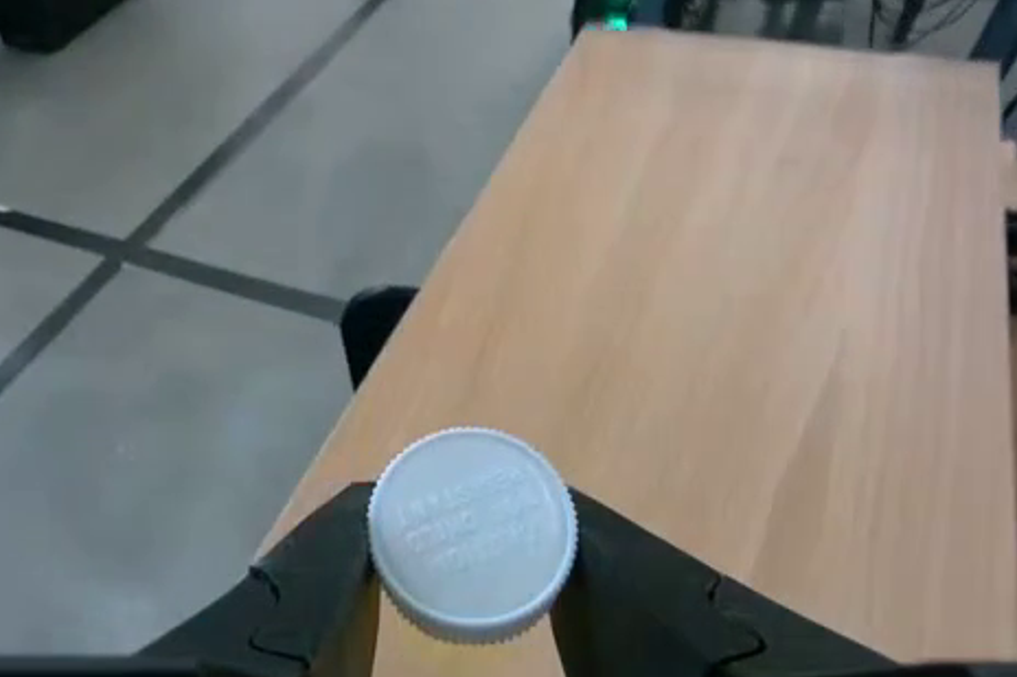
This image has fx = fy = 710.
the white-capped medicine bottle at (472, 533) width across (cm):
2.6
